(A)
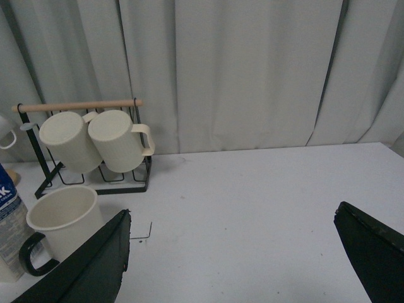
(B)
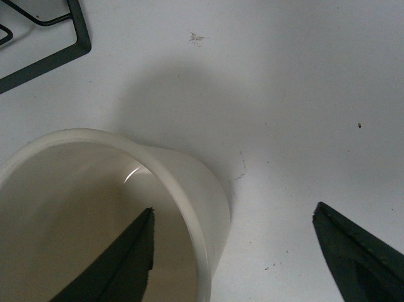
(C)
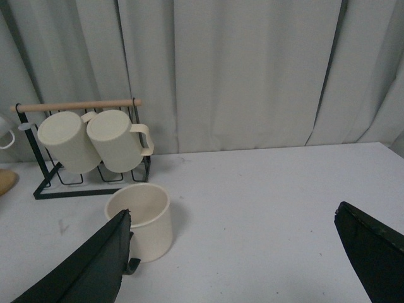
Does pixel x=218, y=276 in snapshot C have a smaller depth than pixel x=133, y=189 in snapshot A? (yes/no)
yes
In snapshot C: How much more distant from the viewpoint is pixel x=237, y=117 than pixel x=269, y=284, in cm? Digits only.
25.5
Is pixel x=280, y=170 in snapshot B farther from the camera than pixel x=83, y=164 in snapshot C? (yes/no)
no
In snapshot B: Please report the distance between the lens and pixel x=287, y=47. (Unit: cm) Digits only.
16.2
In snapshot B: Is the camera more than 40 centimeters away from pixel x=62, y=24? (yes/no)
no
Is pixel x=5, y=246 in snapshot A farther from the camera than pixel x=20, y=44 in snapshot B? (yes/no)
yes
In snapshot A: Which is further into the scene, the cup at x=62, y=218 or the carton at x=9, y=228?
cup
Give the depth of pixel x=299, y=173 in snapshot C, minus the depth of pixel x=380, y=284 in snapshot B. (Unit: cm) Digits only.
50.8
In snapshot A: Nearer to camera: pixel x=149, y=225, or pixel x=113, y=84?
pixel x=149, y=225
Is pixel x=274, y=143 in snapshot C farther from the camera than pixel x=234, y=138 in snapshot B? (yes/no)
yes
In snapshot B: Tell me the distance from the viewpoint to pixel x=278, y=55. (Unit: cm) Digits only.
16.3
